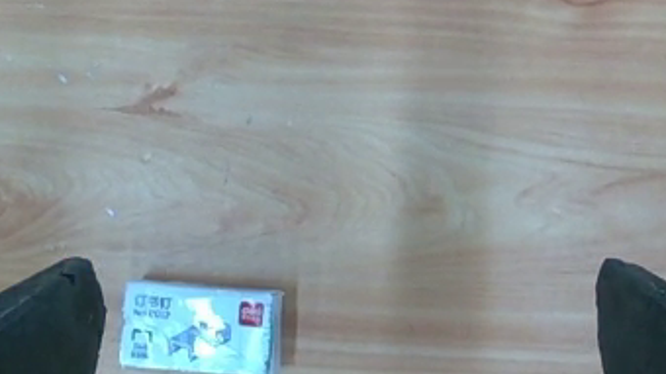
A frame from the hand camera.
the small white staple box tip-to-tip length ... 0.057 metres.
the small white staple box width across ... 0.030 metres.
